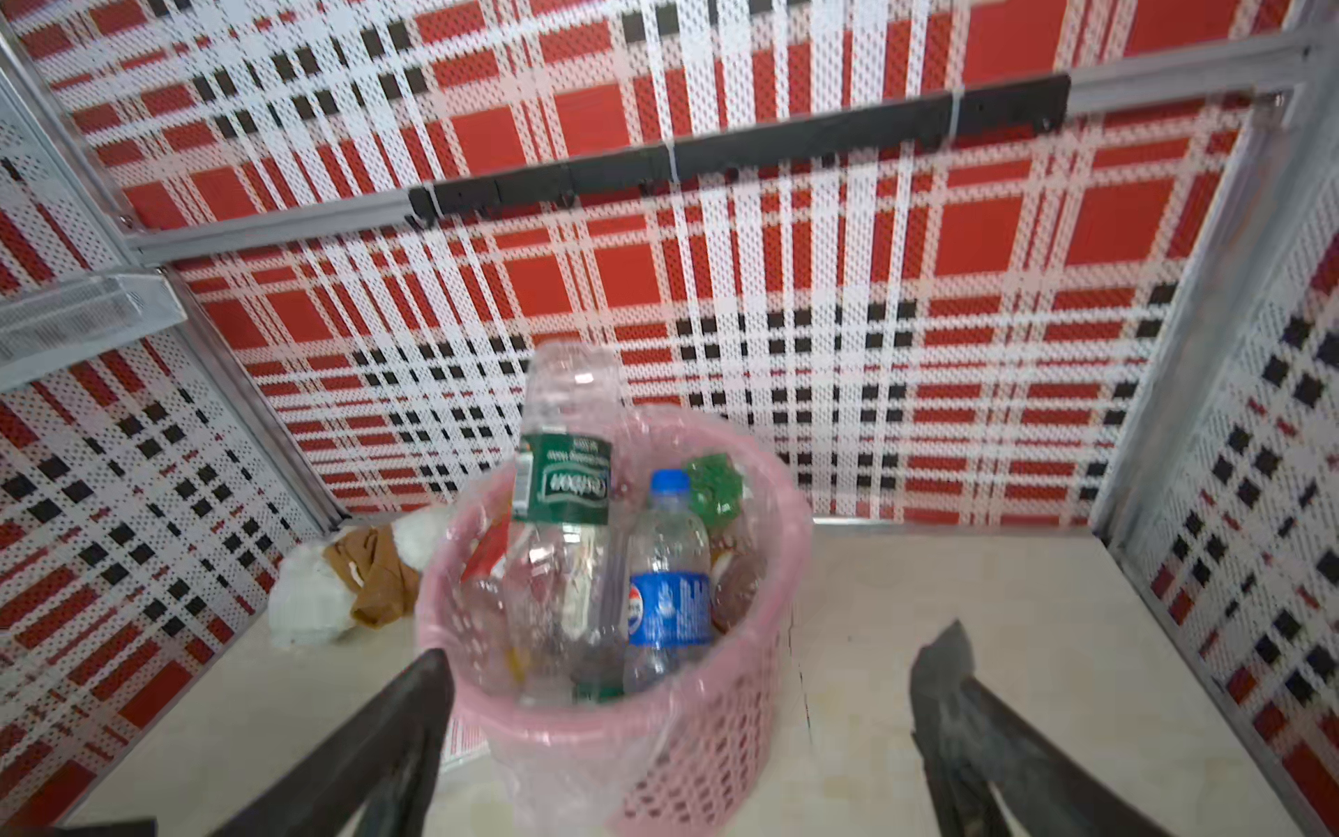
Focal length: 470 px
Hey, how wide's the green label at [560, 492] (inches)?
2.4
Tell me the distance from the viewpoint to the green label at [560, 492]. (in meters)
0.297
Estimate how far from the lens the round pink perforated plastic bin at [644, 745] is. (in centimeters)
22.3
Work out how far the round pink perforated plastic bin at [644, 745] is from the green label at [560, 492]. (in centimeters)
13.8
